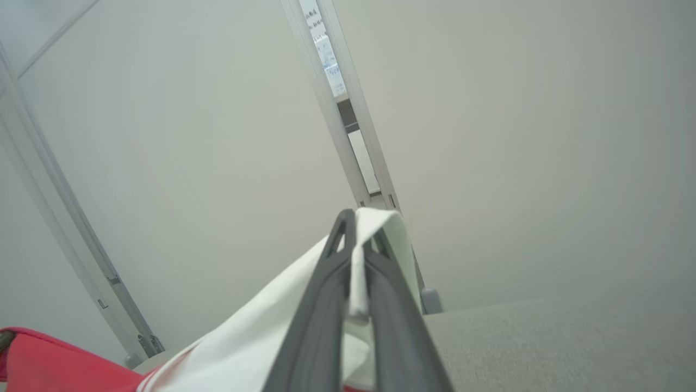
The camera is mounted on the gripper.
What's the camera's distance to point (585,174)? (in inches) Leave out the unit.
20.4

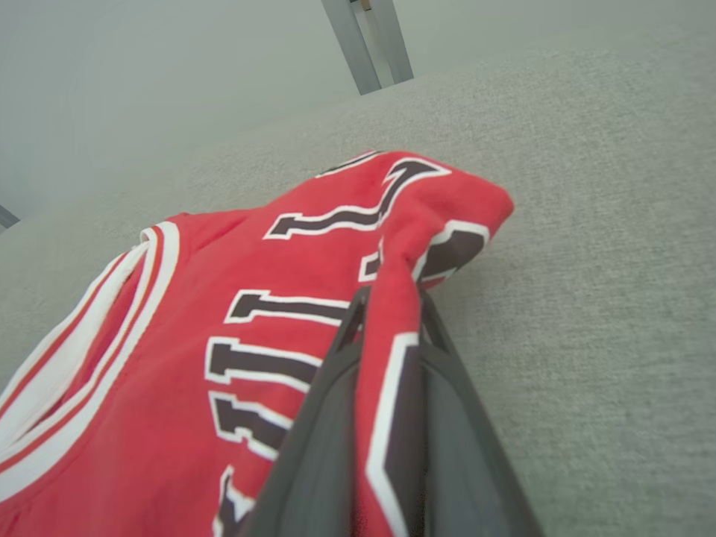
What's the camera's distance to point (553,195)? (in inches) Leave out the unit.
6.0

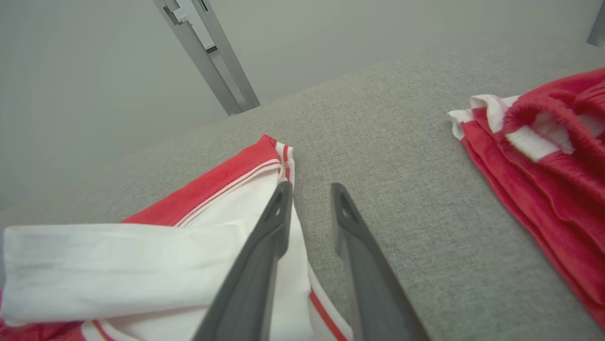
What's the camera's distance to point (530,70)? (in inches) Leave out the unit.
7.6

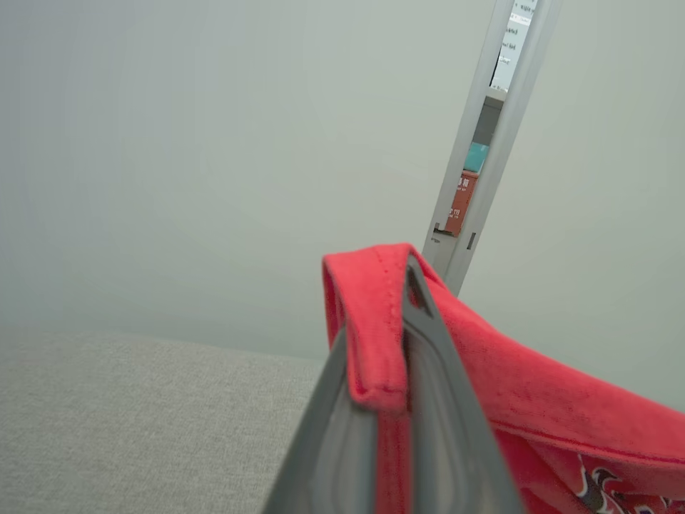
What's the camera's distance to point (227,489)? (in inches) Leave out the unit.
9.8

